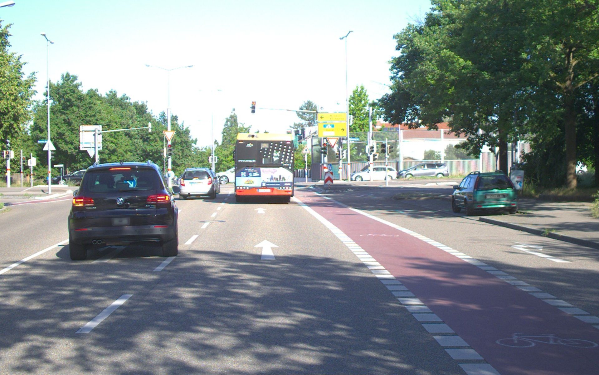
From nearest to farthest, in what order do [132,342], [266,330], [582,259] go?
[132,342] → [266,330] → [582,259]

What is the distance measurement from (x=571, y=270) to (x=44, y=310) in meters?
8.55

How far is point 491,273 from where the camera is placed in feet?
52.8

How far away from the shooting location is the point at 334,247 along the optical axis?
20.8 meters

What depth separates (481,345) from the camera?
9603 millimetres

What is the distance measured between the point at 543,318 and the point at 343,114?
206ft

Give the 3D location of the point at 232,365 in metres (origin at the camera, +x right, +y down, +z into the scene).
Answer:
(-0.52, 1.43, 8.47)

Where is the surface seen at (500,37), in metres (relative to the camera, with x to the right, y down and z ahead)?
(7.23, -5.15, 38.02)

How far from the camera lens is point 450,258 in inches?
729

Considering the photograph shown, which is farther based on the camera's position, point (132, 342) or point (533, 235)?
point (533, 235)

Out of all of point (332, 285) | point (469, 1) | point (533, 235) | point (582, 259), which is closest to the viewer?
point (332, 285)

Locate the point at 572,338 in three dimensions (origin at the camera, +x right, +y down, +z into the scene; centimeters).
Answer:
(257, 144, 998)

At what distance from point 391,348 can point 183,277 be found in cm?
631

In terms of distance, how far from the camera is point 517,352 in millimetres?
9241

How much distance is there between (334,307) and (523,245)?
1084 cm

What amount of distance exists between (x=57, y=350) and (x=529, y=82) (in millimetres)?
31506

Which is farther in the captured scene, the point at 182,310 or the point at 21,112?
the point at 21,112

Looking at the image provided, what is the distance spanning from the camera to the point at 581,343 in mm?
9775

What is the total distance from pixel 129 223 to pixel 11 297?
13.9 ft

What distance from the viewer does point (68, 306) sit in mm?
12176

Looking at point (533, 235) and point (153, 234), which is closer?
point (153, 234)

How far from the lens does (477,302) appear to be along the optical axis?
1251cm

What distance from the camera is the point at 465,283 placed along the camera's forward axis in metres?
14.6
